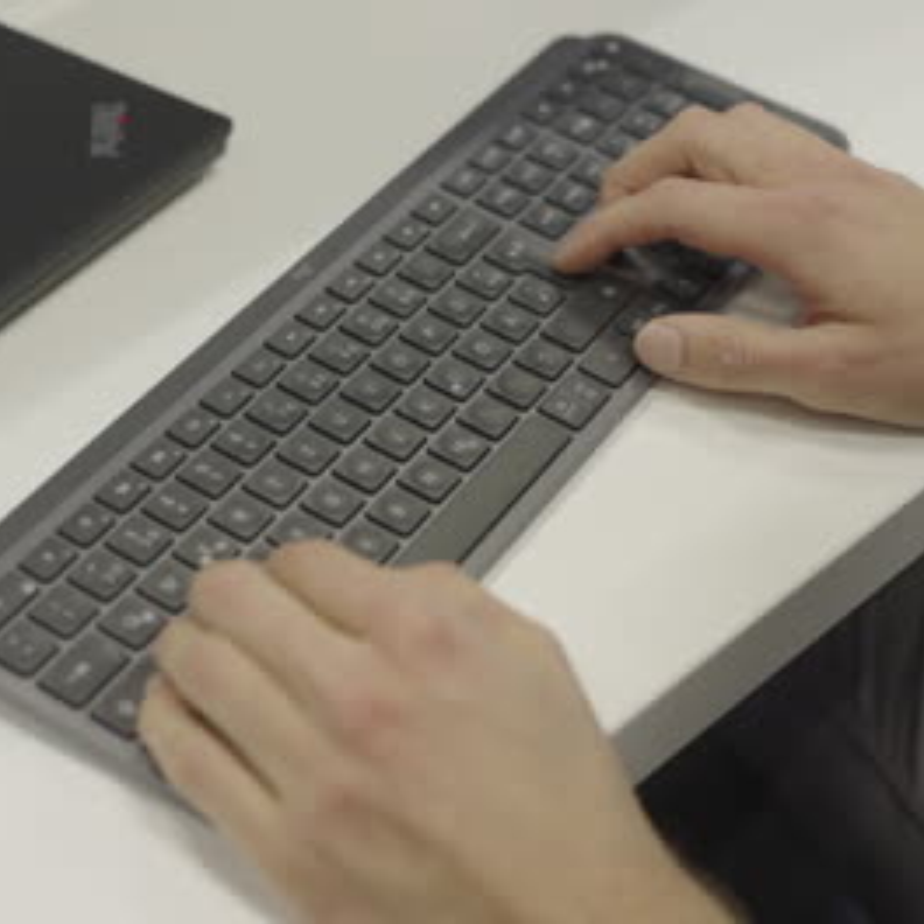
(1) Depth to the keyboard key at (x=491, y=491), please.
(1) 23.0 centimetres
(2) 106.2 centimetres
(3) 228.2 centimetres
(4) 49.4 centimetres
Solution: 2
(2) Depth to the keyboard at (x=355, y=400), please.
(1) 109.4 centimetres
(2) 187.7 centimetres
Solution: 1
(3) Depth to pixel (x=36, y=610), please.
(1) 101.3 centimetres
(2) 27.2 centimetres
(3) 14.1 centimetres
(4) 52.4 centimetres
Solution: 1
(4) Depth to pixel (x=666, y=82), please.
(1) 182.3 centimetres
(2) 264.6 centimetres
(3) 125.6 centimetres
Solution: 3
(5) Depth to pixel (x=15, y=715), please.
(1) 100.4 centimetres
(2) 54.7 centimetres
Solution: 1
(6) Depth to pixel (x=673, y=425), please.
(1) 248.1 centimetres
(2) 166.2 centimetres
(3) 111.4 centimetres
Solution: 3
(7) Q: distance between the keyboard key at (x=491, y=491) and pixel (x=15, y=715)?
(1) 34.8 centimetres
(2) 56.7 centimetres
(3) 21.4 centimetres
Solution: 3
